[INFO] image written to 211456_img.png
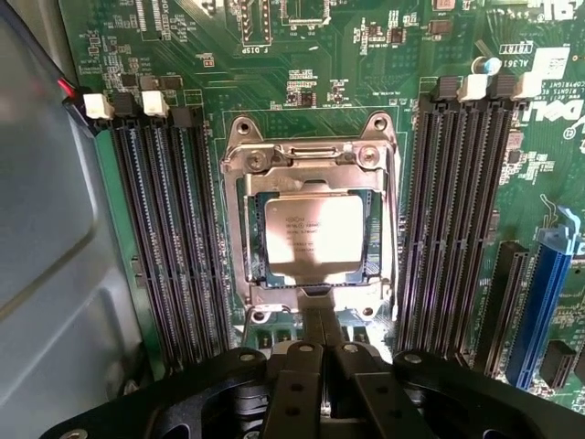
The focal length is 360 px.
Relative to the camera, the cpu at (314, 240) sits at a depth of 16.0 cm.
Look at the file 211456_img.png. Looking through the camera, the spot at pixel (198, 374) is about 9.5 cm away.
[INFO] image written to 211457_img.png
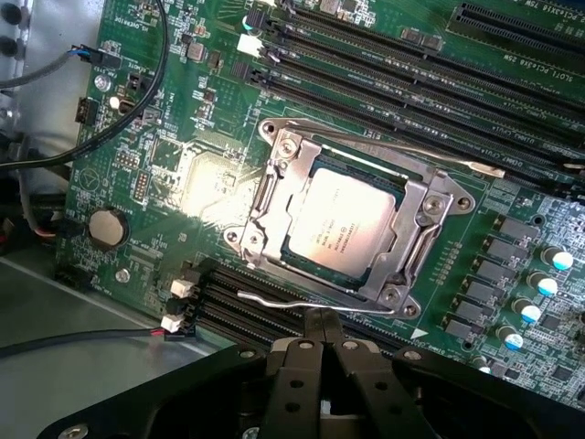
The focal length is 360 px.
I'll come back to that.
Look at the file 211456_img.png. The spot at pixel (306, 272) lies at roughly 16.7 cm from the camera.
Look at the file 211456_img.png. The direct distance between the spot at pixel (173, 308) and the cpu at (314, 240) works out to 8.1 cm.
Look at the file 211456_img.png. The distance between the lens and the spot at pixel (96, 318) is 15.3 cm.
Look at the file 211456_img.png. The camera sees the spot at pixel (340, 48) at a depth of 13.7 cm.
